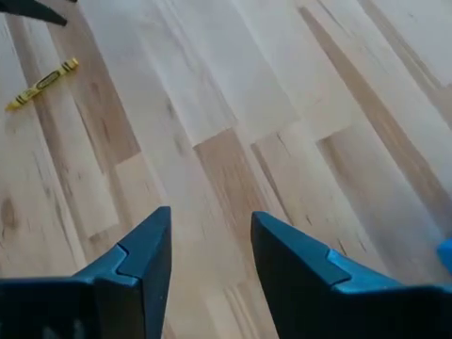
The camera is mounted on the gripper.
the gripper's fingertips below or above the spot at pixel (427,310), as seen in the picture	Above.
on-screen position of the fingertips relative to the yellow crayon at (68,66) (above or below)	Below.
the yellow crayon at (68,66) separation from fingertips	274 mm.
